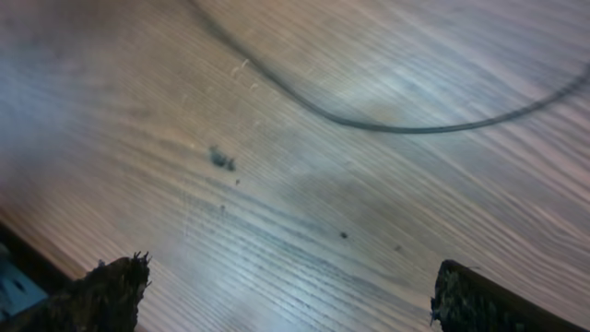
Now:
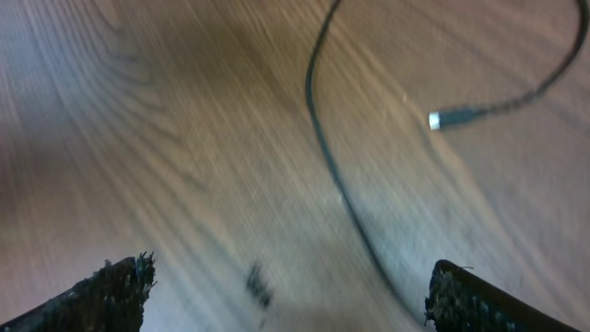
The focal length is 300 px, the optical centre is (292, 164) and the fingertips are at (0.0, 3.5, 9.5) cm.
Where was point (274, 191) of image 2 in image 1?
[198, 85]
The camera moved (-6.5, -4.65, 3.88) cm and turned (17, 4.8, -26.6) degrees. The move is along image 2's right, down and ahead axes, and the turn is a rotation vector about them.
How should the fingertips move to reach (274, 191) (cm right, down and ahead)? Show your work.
Same point in image 1: (198, 85)
Lens distortion: small
With the camera's turn undone = (198, 85) rotated by (-17, -4.8, 26.6) degrees = (201, 134)
Shift in x = 201 - 274 = -73 px
Pixels from centre = 201 - 292 = -91 px
Depth = (focal length · move right - pixels from centre · move ahead) / shift = (300 · (-6.5) - (-91) · 3.88) / (-73) = (-1950 - (-353.08)) / (-73) = -1596.92 / (-73) = 21.9 cm
Right of the camera = (x - centre x) · depth / focal length = (274 - 292) · 21.9 / 300 = -1.3 cm
Down from the camera = (y - centre y) · depth / focal length = (191 - 164) · 21.9 / 300 = 2.0 cm
Offset = (right, down, depth) - fingertips = (-1.3, 2.0, 21.9) - (0.0, 3.5, 9.5) = (-1.3, -1.5, 12.4) cm
Would the fingertips close on that exact spot? no
